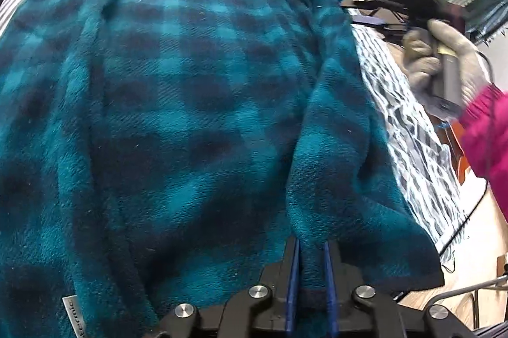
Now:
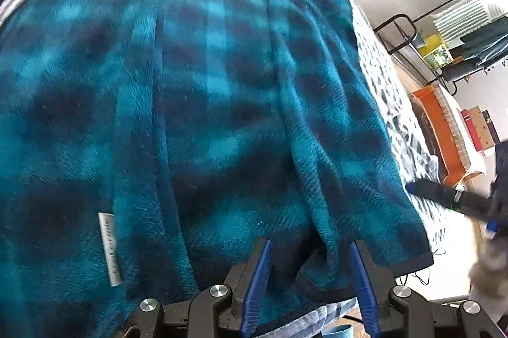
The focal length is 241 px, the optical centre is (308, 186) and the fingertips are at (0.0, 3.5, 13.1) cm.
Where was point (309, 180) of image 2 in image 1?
[287, 212]
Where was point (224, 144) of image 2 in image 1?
[183, 193]
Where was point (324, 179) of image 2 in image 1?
[306, 211]
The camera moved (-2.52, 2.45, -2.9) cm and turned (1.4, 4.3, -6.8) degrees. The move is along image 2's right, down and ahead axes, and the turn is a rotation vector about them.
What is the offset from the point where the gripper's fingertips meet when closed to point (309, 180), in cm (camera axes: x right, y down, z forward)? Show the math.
Same point in image 1: (287, 212)
Lens distortion: small
Without the rotation = (287, 212) rotated by (-1.4, -4.3, 6.8) degrees = (265, 214)
Disparity in x = 265 - 309 = -44 px
Pixels from centre = 265 - 308 = -43 px
Depth = (focal length × move right - pixels from centre × move ahead) / disparity = (241 × (-2.52) - (-43) × (-2.9)) / (-44) = (-607.32 - 124.7) / (-44) = -732.02 / (-44) = 16.6 cm
Right of the camera = (x - centre x) × depth / focal length = (309 - 308) × 16.6 / 241 = 0.1 cm
Down from the camera = (y - centre y) × depth / focal length = (180 - 186) × 16.6 / 241 = -0.4 cm
Offset = (right, down, depth) - fingertips = (0.1, -0.4, 16.6) - (0.0, 3.5, 13.1) = (0.1, -3.9, 3.5) cm
Is that point where the fingertips would close? no
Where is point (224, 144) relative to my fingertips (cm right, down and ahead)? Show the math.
Same point in image 1: (183, 193)
Lens distortion: too large to triangulate
Depth by eye ≈ 14.5 cm
Right of the camera ≈ -5.3 cm
Down from the camera ≈ -2.6 cm
Offset = (right, down, depth) - fingertips = (-5.3, -2.6, 14.5) - (0.0, 3.5, 13.1) = (-5.3, -6.1, 1.4) cm
Is that point where the fingertips would close? no
